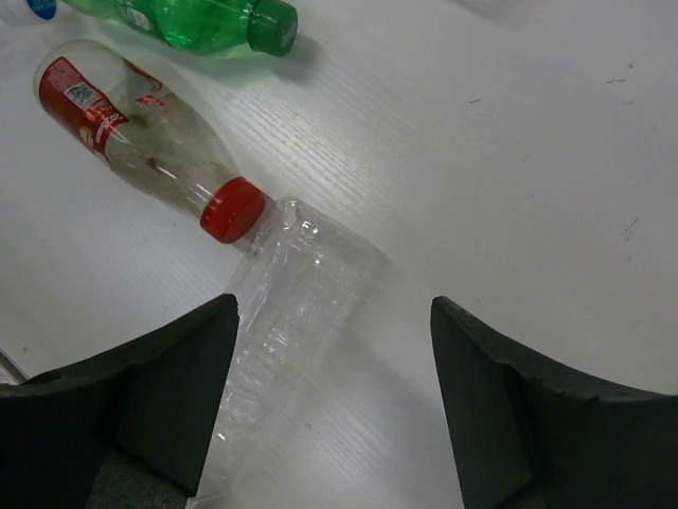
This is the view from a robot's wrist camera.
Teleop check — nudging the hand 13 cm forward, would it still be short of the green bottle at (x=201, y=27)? Yes
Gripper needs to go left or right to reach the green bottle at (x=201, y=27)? Left
